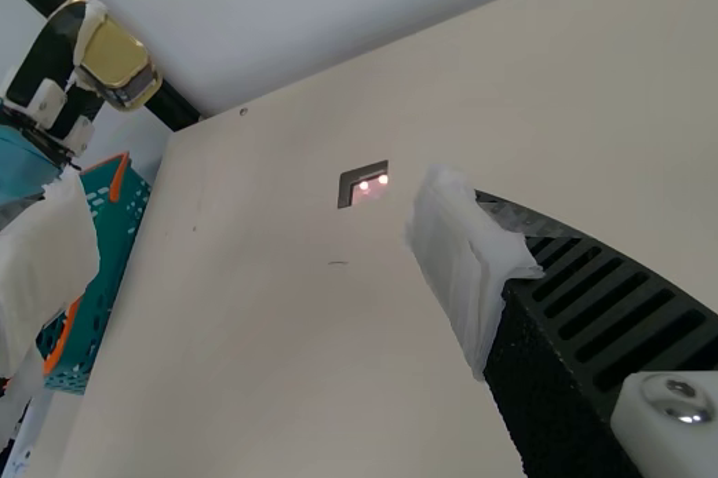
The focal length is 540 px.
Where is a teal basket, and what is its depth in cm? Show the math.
Position in the image: (109, 277)
Edges: (61, 390), (123, 155)
Size in pixels = √((123 - 61)² + (390 - 155)²) = 243 px
Physical size ≈ 36.9 cm
Depth = focal length · physical size / size in pixels = 540 · 36.9 / 243 = 82.0 cm
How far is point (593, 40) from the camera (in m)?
0.527
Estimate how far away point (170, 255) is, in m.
0.749
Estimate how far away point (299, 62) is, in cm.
82.2
